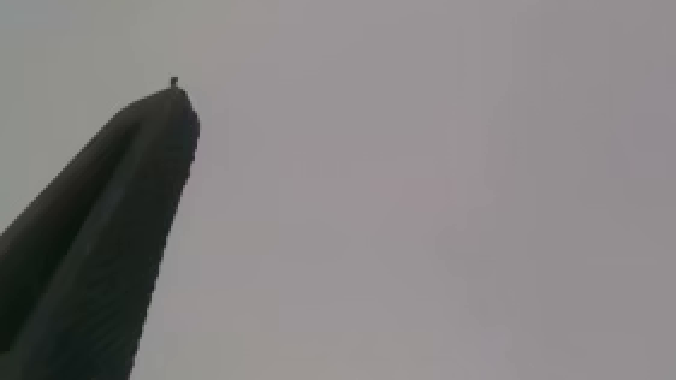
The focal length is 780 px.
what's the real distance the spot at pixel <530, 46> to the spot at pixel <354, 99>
about 0.091 m
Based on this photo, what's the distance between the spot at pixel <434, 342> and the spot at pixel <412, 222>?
about 0.051 m
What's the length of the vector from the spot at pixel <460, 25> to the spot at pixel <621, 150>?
about 0.105 m
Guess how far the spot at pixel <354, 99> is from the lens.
about 0.335 m
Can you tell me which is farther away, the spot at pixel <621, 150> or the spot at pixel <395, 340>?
the spot at pixel <621, 150>
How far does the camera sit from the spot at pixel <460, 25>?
about 0.372 m
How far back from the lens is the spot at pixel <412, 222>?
about 0.289 m
